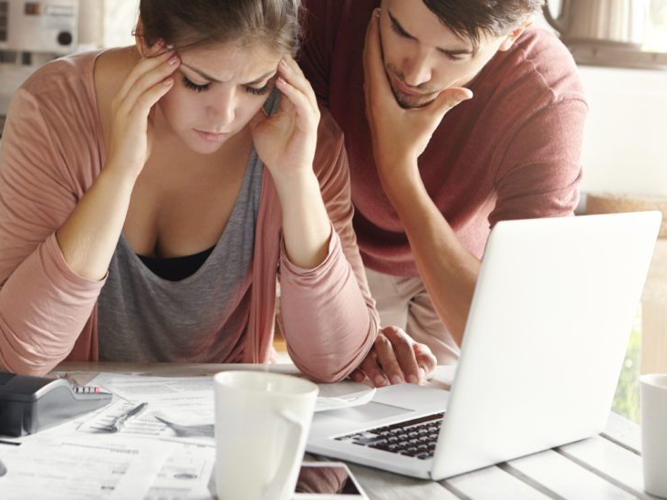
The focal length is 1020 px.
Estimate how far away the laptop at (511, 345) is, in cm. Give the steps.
Edges: (658, 211), (408, 477)
Physical size across the view: about 35.2 cm
Size in the image = sqrt((658 - 408)^2 + (477 - 211)^2) = 365 px
Depth = focal length * physical size / size in the image = 1020 * 35.2 / 365 = 98.4 cm
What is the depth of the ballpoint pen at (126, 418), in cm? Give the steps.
Edges: (108, 431), (144, 402)
Physical size across the view: about 4.7 cm
Size in the image = sqrt((144 - 108)^2 + (431 - 402)^2) = 46 px
Depth = focal length * physical size / size in the image = 1020 * 4.7 / 46 = 104.2 cm
